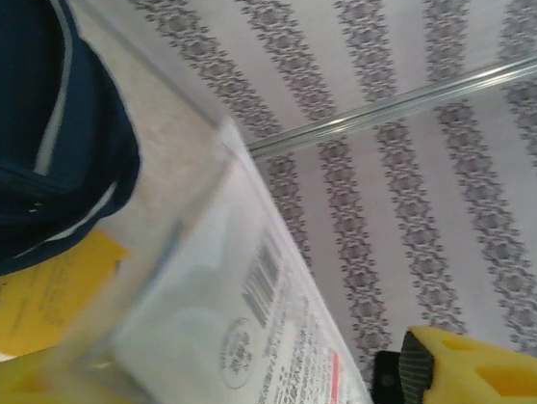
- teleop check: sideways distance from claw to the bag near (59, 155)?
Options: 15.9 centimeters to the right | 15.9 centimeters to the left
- 15.9 centimeters to the left
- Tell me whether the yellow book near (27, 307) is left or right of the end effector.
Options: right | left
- left
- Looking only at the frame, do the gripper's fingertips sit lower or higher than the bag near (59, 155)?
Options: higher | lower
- lower
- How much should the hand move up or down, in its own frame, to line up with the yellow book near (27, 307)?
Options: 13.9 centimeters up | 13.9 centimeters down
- 13.9 centimeters down
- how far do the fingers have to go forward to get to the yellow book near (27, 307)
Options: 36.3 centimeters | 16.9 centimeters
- 16.9 centimeters
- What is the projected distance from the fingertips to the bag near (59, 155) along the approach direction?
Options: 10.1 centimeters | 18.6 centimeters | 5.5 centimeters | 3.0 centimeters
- 18.6 centimeters
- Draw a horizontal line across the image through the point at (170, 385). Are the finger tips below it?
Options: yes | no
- no
